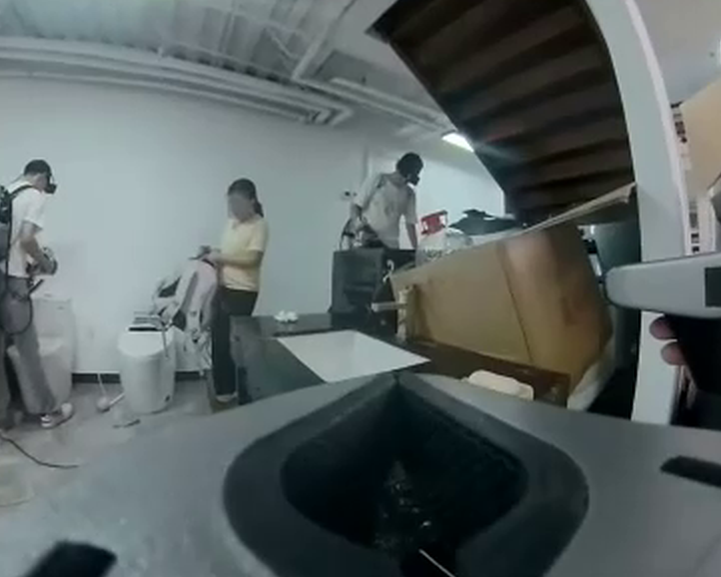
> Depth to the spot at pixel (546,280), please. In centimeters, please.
~67.0 cm.
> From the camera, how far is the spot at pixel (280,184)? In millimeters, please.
~2839 mm.
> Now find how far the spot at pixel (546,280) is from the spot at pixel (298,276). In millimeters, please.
~2608 mm.
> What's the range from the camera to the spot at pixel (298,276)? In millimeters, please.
~3040 mm.
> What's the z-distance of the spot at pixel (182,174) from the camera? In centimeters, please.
~234.5 cm.
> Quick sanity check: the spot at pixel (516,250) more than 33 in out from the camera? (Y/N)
N.
